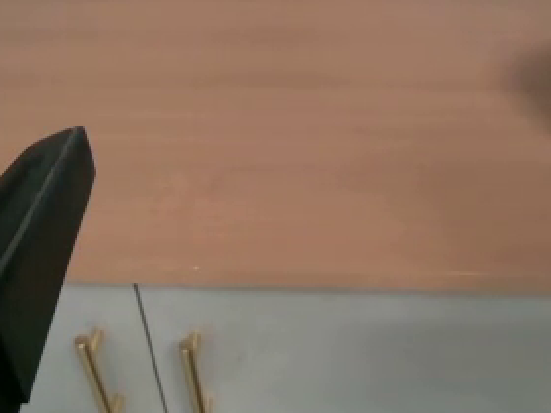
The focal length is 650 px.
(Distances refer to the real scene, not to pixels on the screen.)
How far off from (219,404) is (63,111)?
1.011 ft

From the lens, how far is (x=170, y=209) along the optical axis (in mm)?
493

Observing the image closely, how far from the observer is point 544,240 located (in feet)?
1.49

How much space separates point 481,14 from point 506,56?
10.4 cm

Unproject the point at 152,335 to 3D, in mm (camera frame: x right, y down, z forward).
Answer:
(-97, 101, 509)

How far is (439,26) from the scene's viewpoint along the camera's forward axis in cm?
72.1

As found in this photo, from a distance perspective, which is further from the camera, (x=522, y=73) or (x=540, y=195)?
(x=522, y=73)

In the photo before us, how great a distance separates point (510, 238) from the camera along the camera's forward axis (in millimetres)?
457

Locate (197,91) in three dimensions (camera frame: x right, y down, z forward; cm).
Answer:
(-7.6, -11.3, 62.4)

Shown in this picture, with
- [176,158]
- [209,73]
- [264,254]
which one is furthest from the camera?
[209,73]

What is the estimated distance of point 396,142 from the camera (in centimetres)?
55.0

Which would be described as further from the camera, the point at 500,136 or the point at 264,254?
the point at 500,136

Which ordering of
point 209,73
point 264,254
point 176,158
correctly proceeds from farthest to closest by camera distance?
point 209,73, point 176,158, point 264,254

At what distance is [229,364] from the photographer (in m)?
0.54

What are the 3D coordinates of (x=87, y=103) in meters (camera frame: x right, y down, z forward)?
(-0.181, -0.100, 0.615)

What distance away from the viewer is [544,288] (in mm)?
429

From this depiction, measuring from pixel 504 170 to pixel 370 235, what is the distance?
0.14 meters

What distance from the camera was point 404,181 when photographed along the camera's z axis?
0.51m

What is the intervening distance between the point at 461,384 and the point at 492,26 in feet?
1.33

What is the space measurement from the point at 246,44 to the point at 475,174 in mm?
307

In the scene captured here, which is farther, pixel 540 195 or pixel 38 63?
pixel 38 63

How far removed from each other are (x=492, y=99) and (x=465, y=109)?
0.03 meters

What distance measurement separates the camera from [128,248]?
46.2cm
